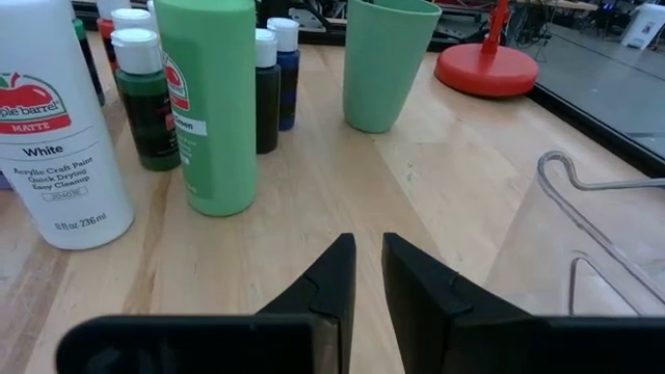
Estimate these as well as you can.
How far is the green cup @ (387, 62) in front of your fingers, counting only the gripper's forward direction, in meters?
About 0.225 meters, forward only.

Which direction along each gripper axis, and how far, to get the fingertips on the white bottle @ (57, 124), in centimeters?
Go 13.7 centimeters left, 3.0 centimeters up and 5.7 centimeters forward.

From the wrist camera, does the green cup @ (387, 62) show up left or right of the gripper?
Right!

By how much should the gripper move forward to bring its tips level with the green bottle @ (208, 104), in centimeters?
The green bottle @ (208, 104): 9.2 centimeters.

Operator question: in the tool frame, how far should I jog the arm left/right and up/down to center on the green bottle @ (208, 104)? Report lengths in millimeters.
It's 79 millimeters left and 35 millimeters up.

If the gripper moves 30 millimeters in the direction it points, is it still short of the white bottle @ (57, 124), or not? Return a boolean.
True

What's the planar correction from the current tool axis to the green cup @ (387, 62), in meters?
The alignment correction needed for the green cup @ (387, 62) in the gripper frame is 0.036 meters right and 0.056 meters up.

